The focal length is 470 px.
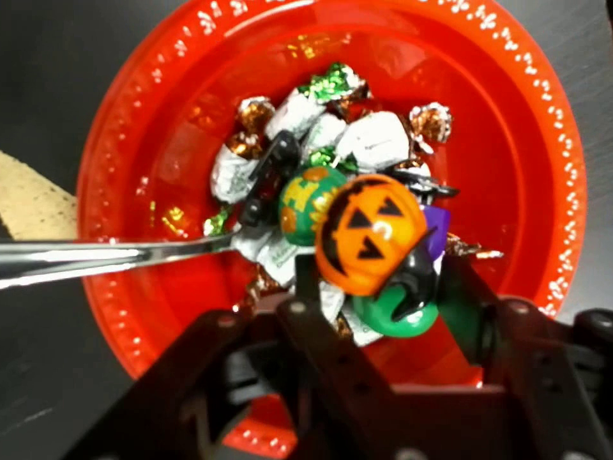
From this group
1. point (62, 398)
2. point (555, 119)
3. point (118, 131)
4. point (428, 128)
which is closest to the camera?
point (118, 131)

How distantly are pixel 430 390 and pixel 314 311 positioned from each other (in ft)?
0.121

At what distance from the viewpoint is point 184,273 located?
173 millimetres

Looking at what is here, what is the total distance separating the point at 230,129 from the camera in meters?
0.179

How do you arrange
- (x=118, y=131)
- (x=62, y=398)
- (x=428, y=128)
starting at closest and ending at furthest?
1. (x=118, y=131)
2. (x=428, y=128)
3. (x=62, y=398)

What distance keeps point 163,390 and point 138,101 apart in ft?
0.285

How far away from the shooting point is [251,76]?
0.540 ft

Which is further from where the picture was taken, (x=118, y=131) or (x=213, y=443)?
(x=118, y=131)

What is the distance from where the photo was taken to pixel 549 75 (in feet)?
0.520

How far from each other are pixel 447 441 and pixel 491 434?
0.034 ft

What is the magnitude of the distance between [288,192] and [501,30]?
0.279 feet

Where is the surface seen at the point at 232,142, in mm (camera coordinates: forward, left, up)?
(176, 28, 33)

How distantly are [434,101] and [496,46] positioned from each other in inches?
1.27

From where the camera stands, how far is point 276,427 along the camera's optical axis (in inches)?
6.90

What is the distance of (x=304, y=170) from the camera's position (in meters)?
0.168

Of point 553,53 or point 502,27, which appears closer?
point 502,27

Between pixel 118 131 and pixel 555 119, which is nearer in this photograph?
pixel 118 131

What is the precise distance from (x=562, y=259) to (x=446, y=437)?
4.58 inches

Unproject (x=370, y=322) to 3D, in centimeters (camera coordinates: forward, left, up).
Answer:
(17.1, -2.3, -3.4)

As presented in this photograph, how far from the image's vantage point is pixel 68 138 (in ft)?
0.602

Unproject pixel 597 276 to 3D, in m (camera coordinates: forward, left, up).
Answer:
(0.238, -0.144, -0.023)

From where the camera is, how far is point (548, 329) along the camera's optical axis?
0.122 metres

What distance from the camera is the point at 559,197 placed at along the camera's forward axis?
0.167 m
